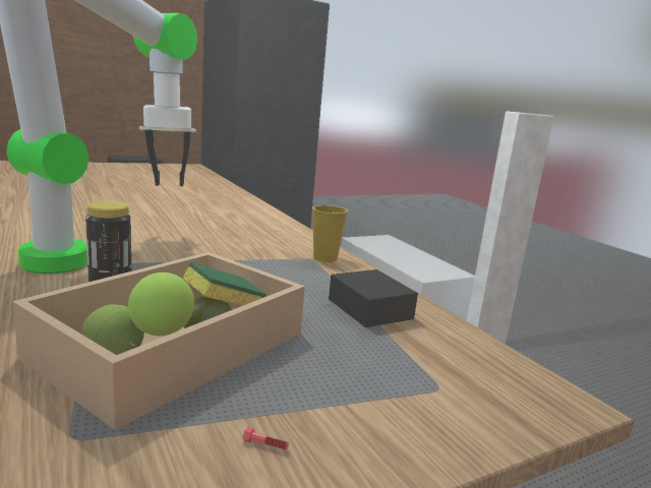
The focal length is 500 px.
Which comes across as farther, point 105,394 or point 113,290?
point 113,290

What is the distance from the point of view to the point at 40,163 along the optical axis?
0.812 metres

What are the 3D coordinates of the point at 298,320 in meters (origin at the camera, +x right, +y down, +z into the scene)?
(-0.039, 0.111, 0.728)

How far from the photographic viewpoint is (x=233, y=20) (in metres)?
2.299

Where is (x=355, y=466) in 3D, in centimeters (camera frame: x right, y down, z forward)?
(2.9, 21.4, 48.5)

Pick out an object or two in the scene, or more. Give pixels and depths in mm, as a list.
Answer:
- bolt (264, 439): 497 mm
- sponge (222, 285): 651 mm
- box (372, 297): 776 mm
- cup (328, 232): 1044 mm

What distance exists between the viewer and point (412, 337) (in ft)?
2.508

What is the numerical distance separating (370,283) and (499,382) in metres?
0.261

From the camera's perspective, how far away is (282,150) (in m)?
2.505

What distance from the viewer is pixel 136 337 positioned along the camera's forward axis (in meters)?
0.602

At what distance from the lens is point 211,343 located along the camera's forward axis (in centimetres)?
58.7

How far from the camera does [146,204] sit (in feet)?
4.628

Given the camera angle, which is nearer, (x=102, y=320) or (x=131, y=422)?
(x=131, y=422)

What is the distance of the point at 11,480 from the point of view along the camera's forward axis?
430mm

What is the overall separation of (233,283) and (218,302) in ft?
0.107

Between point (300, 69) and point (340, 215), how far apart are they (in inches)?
63.07

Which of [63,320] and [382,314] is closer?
[63,320]

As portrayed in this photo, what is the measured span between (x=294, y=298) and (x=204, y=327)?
0.537ft
